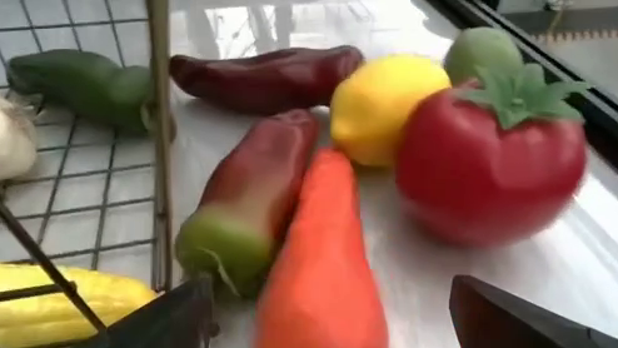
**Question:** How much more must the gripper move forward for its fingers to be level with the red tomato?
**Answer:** 0.048 m

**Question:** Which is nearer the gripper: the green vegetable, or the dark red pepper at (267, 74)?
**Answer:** the dark red pepper

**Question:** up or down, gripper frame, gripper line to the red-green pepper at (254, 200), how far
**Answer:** up by 0.008 m

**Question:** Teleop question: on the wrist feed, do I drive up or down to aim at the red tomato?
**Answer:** up

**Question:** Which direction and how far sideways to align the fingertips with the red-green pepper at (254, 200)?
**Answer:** left by 0.027 m

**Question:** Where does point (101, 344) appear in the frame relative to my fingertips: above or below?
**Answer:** below

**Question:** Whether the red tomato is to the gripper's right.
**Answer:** yes

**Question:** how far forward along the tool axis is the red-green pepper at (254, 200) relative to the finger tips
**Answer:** 0.058 m

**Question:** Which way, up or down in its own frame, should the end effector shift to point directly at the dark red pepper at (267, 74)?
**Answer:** up

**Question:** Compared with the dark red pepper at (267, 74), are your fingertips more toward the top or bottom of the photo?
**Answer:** bottom

